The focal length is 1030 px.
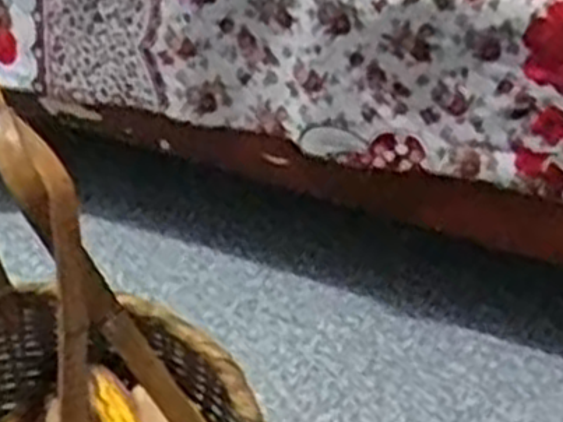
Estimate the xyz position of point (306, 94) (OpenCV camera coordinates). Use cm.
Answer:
(2.8, -13.2, 117.5)

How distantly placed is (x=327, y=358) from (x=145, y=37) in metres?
0.443

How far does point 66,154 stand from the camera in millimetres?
1373

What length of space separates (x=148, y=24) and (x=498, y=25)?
40.2cm

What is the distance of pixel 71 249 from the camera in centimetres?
56.4

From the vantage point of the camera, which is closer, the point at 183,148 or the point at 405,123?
the point at 405,123

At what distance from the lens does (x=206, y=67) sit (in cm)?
120.4

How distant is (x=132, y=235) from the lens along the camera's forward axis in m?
1.409

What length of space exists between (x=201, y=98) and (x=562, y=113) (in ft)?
1.348

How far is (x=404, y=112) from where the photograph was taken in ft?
3.778

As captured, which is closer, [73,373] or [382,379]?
[73,373]

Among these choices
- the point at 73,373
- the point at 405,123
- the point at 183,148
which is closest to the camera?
the point at 73,373

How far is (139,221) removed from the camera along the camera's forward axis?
4.649 feet

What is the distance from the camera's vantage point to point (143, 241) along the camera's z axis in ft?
4.602

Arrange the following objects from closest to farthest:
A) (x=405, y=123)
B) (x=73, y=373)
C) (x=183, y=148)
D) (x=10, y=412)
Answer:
(x=73, y=373) → (x=10, y=412) → (x=405, y=123) → (x=183, y=148)

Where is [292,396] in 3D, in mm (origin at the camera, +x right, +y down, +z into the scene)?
(13, 217, 1215)

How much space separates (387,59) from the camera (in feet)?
3.682

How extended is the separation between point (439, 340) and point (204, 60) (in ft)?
1.481

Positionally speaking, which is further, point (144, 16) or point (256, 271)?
point (256, 271)

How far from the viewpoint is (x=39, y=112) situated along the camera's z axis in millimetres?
1336

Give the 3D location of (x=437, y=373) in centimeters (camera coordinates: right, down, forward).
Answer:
(18.7, 19.4, 124.9)

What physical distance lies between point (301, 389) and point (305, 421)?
4.6 centimetres

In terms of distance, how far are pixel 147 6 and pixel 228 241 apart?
35.6 cm
